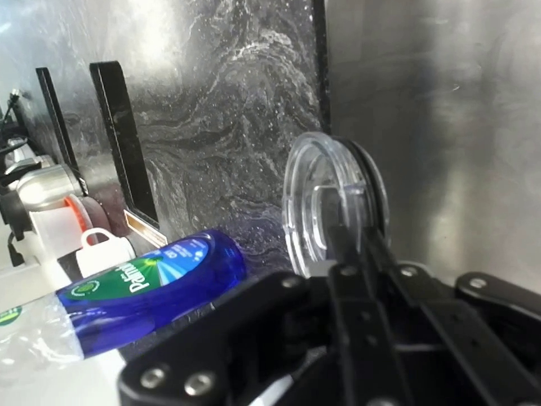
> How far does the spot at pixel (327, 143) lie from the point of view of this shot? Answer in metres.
Roughly 0.213 metres from the viewpoint.
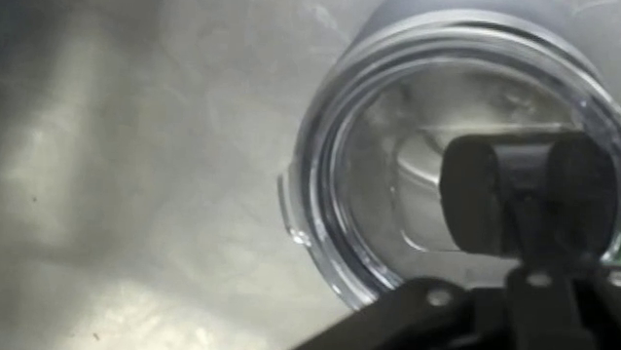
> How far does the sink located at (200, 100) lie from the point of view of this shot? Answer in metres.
Roughly 0.310 metres from the viewpoint.
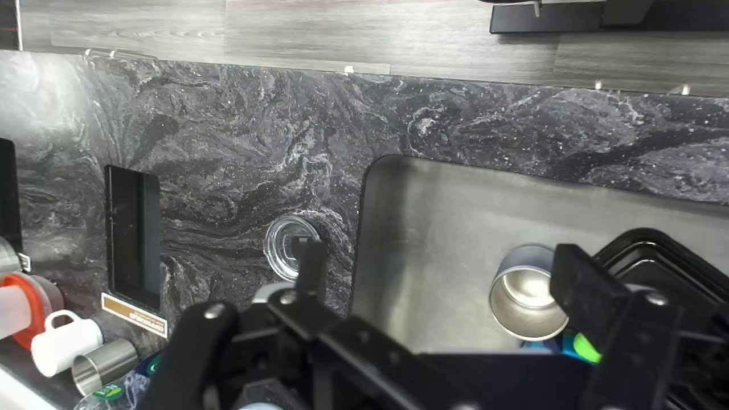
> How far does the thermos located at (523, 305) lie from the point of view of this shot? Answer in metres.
Roughly 0.550 metres from the viewpoint.
